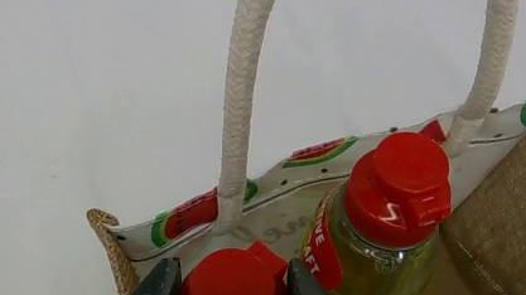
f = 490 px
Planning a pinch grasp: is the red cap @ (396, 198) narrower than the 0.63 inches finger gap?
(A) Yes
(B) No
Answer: B
